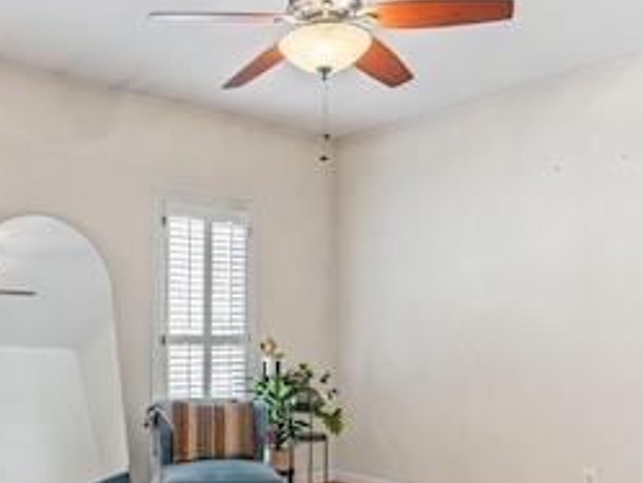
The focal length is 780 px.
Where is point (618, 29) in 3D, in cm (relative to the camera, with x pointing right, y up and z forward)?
(148, 106, 428)

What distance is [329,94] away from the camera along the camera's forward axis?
16.9ft

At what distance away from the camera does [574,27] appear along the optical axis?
4216 millimetres

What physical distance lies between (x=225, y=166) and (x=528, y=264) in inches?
83.9

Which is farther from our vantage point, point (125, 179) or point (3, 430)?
point (125, 179)

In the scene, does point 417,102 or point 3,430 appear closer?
point 3,430

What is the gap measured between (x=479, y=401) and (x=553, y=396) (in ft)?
1.74

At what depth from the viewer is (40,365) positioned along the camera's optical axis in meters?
4.27

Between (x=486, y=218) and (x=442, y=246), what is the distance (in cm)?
38

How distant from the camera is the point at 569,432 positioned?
471 centimetres

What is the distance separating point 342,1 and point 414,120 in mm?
2951

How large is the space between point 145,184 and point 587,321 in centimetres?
284

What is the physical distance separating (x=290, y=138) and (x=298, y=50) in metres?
3.13

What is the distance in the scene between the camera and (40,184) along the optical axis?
4.53 m

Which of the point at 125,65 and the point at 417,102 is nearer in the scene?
the point at 125,65

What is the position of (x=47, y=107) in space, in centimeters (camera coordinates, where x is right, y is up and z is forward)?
(-166, 80, 460)

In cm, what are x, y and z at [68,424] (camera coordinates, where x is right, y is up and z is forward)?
(-148, -107, 429)

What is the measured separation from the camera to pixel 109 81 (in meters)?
4.78

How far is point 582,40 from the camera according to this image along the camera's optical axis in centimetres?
440

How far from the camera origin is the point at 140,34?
4.09 m

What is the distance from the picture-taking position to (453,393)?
209 inches
